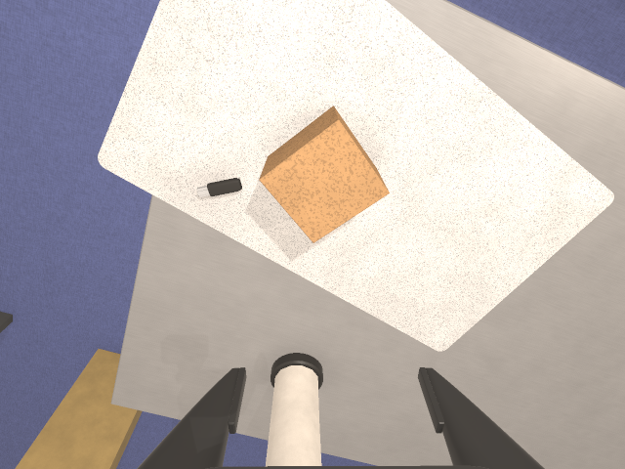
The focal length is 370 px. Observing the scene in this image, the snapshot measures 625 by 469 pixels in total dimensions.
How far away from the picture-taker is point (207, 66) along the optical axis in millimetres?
412

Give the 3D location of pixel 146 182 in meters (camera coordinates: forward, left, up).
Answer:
(0.475, 0.215, 0.068)

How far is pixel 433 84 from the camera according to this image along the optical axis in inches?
16.61

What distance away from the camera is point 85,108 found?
3.514 ft

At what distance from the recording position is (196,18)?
0.390m

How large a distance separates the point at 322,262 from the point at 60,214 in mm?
1112

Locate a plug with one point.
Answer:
(220, 188)

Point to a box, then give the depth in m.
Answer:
[322, 176], 0.378 m

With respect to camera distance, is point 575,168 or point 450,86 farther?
point 575,168

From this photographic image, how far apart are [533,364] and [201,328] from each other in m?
0.568

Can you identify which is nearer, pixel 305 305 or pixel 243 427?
pixel 305 305

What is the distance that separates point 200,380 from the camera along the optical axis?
0.646 m

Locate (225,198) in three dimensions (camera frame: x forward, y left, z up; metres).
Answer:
(0.486, 0.116, 0.047)

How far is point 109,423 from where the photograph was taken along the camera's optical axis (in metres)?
1.279

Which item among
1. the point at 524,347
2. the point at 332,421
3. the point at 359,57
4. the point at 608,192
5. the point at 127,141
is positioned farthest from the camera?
the point at 332,421

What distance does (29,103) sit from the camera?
106.3cm

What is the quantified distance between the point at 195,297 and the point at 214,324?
0.059m

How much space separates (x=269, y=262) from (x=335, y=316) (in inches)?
5.57

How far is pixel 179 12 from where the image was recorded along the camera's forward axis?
0.388 meters
